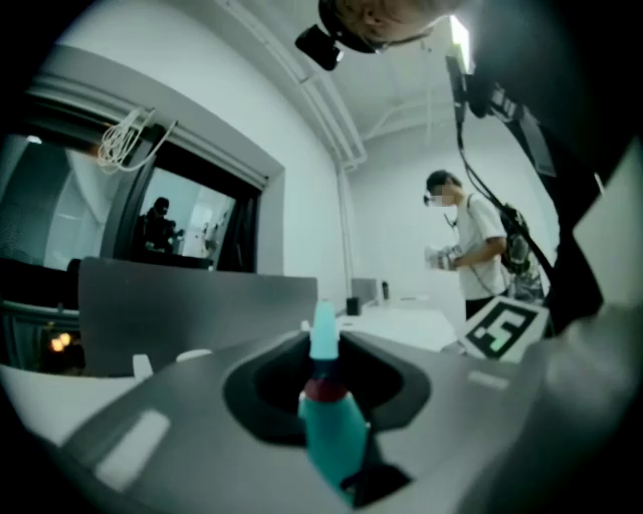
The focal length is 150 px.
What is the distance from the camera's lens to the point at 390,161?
2041 millimetres

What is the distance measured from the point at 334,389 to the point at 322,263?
115.2 cm

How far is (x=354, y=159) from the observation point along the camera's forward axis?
78.17 inches

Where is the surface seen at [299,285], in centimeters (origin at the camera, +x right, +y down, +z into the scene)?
(-9.8, 11.9, 62.2)

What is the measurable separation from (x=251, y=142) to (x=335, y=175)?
1.50m

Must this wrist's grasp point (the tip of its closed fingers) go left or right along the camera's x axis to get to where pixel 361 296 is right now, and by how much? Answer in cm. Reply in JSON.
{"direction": "right", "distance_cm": 29.2}

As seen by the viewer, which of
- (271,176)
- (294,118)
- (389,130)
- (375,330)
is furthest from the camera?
(389,130)

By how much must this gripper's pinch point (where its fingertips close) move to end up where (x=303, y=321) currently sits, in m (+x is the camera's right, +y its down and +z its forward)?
(-0.090, 0.220, 0.498)

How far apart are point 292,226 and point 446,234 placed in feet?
6.08

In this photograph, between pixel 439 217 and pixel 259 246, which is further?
pixel 439 217

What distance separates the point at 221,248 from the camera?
3.547ft

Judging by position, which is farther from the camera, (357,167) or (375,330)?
(357,167)

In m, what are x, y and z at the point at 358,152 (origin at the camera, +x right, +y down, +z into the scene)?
(0.574, -1.737, 2.170)

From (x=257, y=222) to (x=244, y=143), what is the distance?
1.671 feet

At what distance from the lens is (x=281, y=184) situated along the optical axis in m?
0.94

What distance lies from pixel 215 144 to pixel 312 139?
1.24 m

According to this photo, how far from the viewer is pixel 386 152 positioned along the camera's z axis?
208.6 cm

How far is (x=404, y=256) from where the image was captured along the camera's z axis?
182.8 centimetres

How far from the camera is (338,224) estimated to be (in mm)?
1791

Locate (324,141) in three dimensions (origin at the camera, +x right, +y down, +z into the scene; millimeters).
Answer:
(9, -1596, 1777)

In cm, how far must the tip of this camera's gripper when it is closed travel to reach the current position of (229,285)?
37.4

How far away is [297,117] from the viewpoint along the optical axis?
1.25 metres

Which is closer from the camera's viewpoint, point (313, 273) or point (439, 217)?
point (313, 273)

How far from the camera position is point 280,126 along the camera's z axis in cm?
96.2

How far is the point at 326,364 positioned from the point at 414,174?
8.332 feet

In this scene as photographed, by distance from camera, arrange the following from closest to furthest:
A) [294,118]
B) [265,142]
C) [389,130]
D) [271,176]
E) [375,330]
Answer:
1. [375,330]
2. [265,142]
3. [271,176]
4. [294,118]
5. [389,130]

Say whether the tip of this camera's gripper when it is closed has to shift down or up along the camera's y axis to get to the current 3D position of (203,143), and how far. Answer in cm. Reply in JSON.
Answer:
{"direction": "up", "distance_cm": 68.1}
